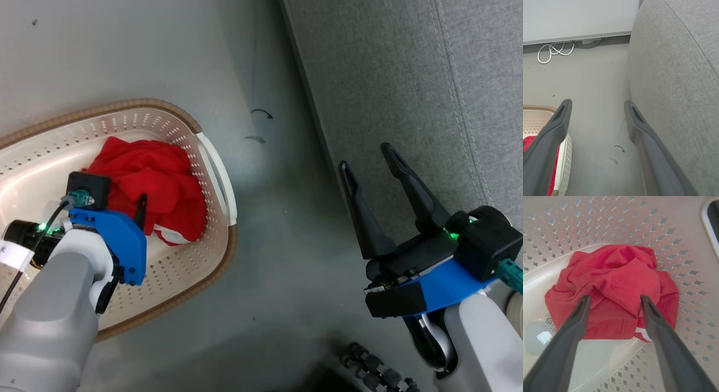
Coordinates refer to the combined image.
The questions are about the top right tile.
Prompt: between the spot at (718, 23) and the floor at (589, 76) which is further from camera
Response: The floor at (589, 76) is further away.

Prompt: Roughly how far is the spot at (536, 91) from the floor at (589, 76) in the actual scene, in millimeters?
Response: Roughly 231 millimeters.

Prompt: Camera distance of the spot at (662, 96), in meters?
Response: Close to 0.180 meters.

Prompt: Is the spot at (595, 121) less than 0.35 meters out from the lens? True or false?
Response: false

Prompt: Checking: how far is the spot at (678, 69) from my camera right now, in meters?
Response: Roughly 0.164 meters.

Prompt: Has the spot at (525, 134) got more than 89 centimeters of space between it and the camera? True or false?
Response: false

